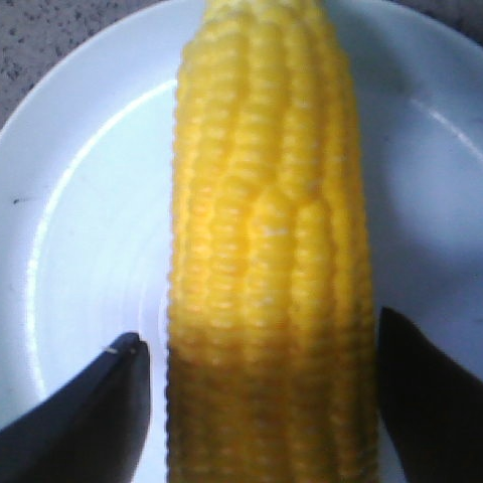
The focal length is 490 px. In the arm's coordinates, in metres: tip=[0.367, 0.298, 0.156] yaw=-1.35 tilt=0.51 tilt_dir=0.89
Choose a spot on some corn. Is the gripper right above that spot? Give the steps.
Corn: pixel (272, 401)
Spot straight below the gripper: (269, 365)
Error right in the image ≈ 0.007 m
Error up in the image ≈ -0.002 m
Image right, in the arm's axes = (cos(yaw), sin(yaw)) = (cos(-1.35), sin(-1.35)) = (0.219, -0.976)
Image up, in the arm's axes = (-sin(yaw), cos(yaw)) = (0.976, 0.219)
Move = error right × image right + error up × image up = 0.007 × (0.219, -0.976) + (-0.002) × (0.976, 0.219) = (0.000, -0.007) m
Goal = tip + move = (0.367, 0.298) + (0.000, -0.007) = (0.367, 0.291) m
Length of the move = √(0.000² + (-0.007)²) = 0.007 m
Lined up (within 0.02 m)? 0.007 < 0.02, so yes
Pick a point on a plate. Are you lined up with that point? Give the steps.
Plate: pixel (473, 175)
Spot straight below the gripper: (269, 365)
Error right in the image ≈ 0.047 m
Error up in the image ≈ 0.044 m
Image right, in the arm's axes = (cos(yaw), sin(yaw)) = (cos(-1.35), sin(-1.35)) = (0.219, -0.976)
Image up, in the arm's axes = (-sin(yaw), cos(yaw)) = (0.976, 0.219)
Move = error right × image right + error up × image up = 0.047 × (0.219, -0.976) + 0.044 × (0.976, 0.219) = (0.053, -0.036) m
Goal = tip + move = (0.367, 0.298) + (0.053, -0.036) = (0.420, 0.262) m
Length of the move = √(0.053² + (-0.036)²) = 0.064 m
Lined up (within 0.02 m)? 0.064 ≥ 0.02, so no
